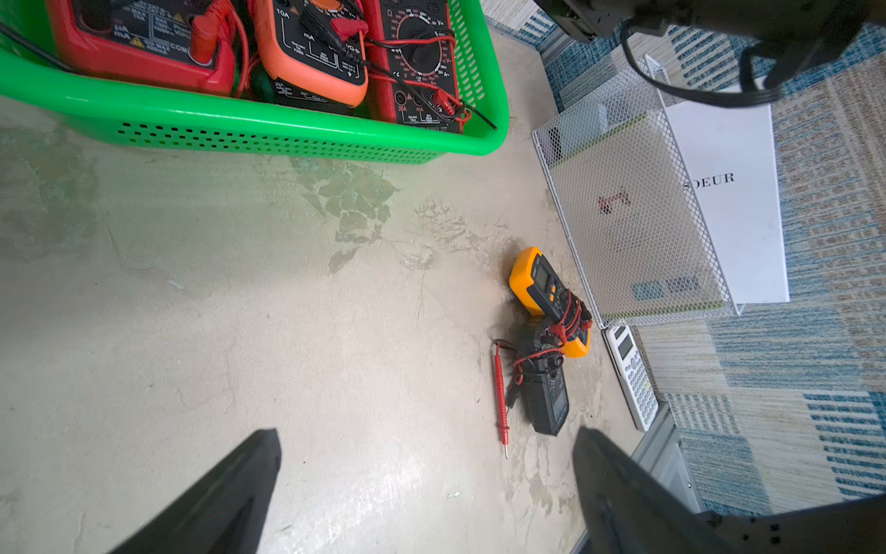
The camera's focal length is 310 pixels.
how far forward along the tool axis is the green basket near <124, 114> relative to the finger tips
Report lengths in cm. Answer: 8.9
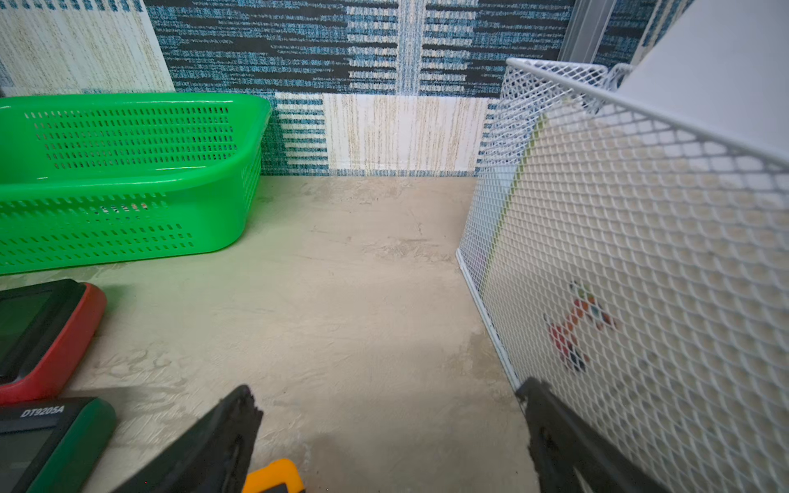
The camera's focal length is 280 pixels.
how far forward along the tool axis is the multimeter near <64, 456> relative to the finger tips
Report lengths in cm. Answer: 2.1
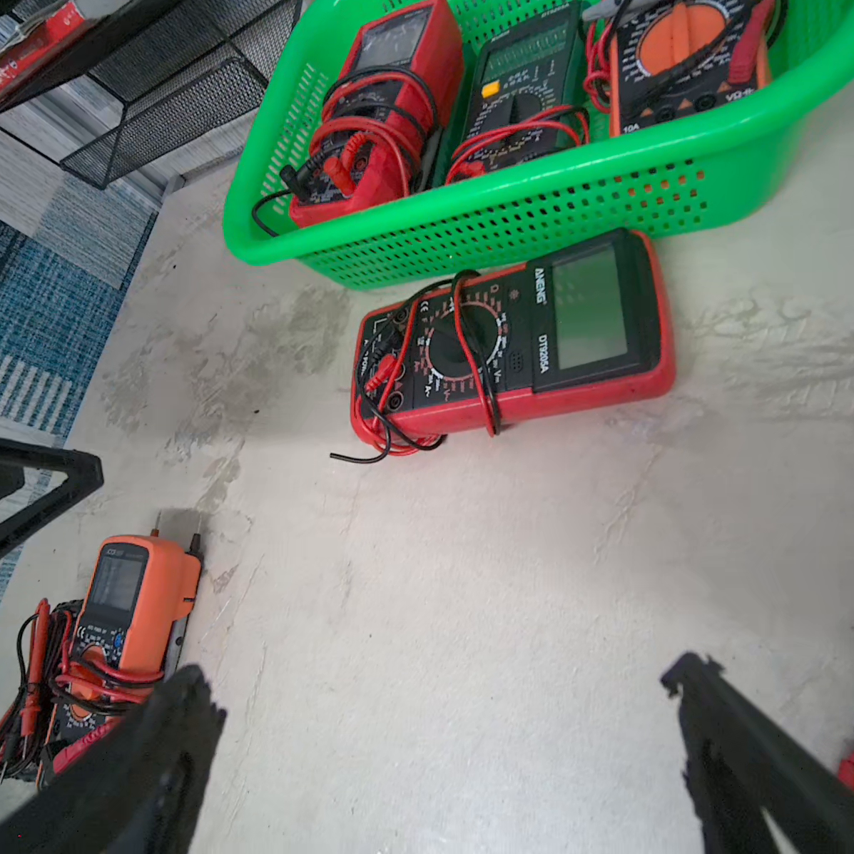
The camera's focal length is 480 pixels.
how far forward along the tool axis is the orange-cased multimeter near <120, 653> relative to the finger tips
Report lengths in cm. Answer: 16.6
